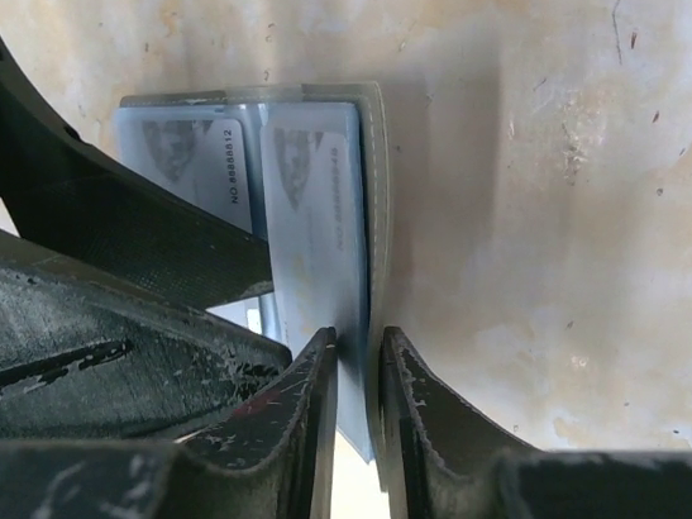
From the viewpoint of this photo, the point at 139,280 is 7.0 in away.
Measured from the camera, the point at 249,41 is 7.4 in away.
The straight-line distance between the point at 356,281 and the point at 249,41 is 4.0 in.
